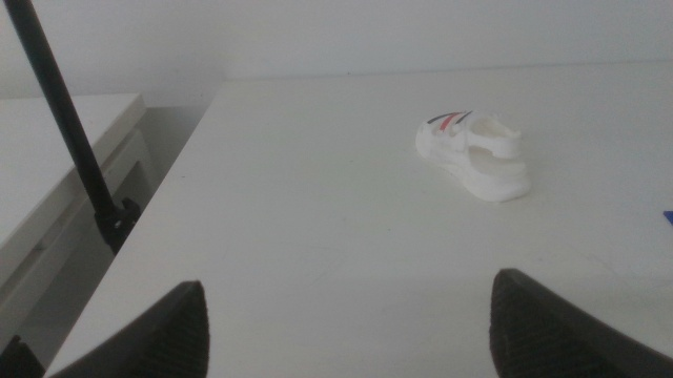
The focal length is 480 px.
[request] Hey, which is nearer the camera, the black pole or the spot at (247,67)?
[reply] the black pole
[request] What's the distance from my viewpoint to the shoe? Round it.
[reply] 41 centimetres
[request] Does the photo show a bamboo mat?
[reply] nope
[request] camera to the spot at (652,190) distance pls
Round it.
[reply] 38 centimetres
[request] Tell me the distance from the camera to the spot at (247,161). Round it.
[reply] 47 centimetres
